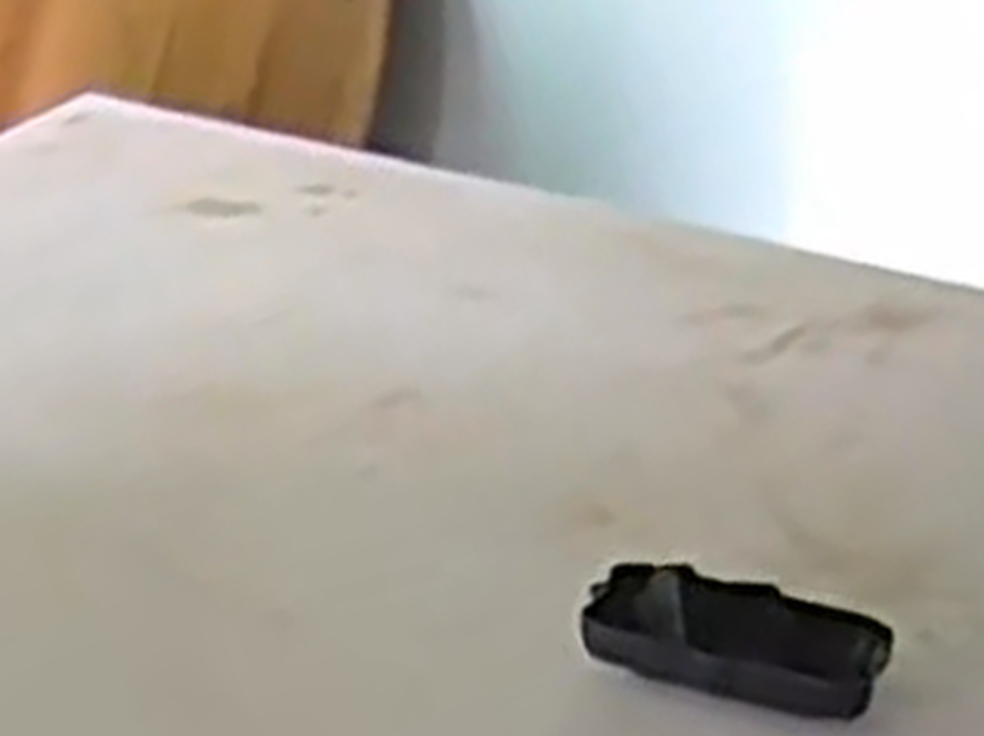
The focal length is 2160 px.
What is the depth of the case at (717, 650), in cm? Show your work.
Edges: (587, 599), (881, 675)
True size ≈ 11.3 cm
Size in the image = √((881 − 587)² + (675 − 599)²) = 304 px
Depth = focal length × true size ÷ size in the image = 2160 × 11.3 ÷ 304 = 80.3 cm
